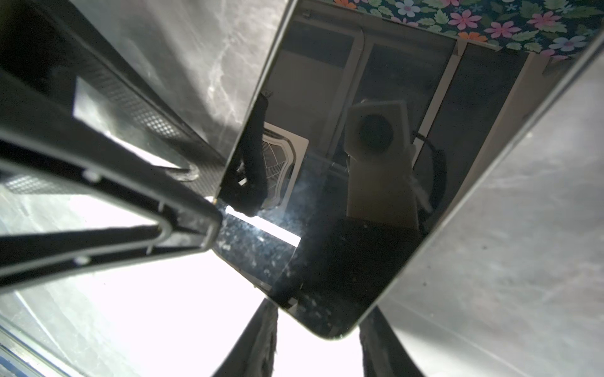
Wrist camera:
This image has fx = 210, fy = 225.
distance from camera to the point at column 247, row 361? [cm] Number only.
6.0
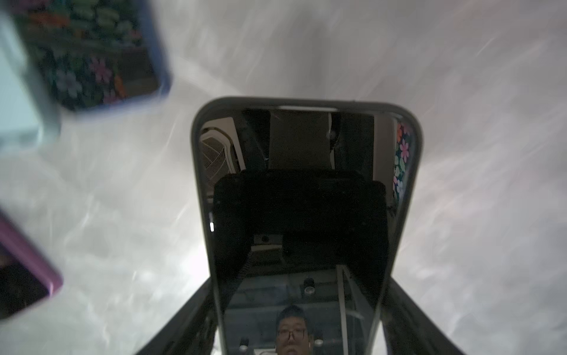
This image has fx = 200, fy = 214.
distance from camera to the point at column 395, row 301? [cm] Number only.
7.8
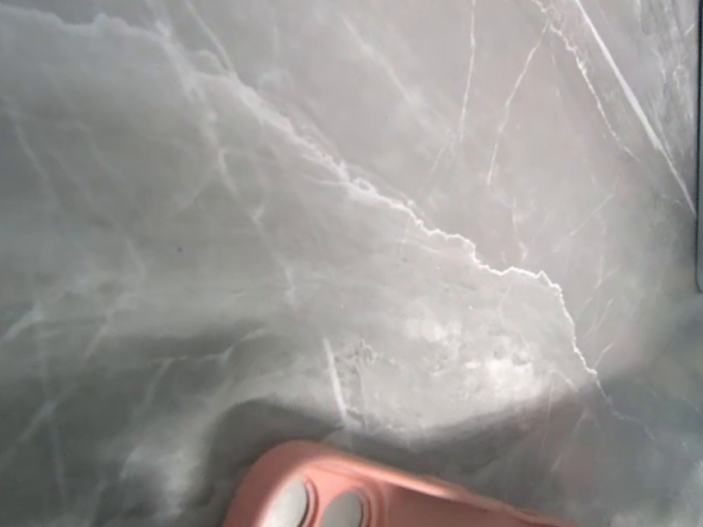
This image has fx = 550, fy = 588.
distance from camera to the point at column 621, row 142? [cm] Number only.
21.6
